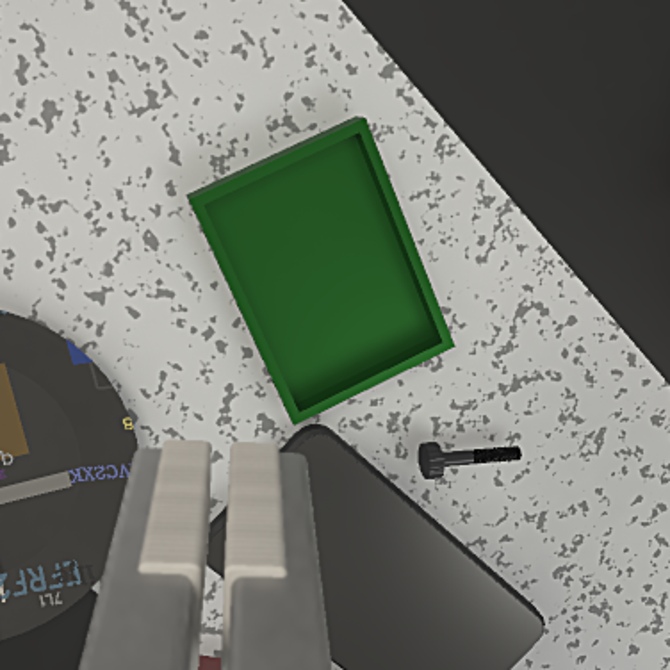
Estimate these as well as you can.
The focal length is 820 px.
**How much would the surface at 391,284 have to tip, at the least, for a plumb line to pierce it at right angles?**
0°.

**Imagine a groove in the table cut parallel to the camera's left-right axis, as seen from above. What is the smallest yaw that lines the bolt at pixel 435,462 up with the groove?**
1°.

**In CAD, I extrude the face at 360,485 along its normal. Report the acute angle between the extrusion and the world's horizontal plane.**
90°.

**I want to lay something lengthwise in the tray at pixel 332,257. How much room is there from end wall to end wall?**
0.088m.

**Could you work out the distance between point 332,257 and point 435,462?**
0.092m.

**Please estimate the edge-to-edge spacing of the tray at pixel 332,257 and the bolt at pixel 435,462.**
0.035m.

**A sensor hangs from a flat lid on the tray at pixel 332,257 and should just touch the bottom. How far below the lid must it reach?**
0.008m.

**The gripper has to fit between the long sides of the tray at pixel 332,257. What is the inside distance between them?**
0.061m.

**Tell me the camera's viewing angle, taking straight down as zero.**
23°.

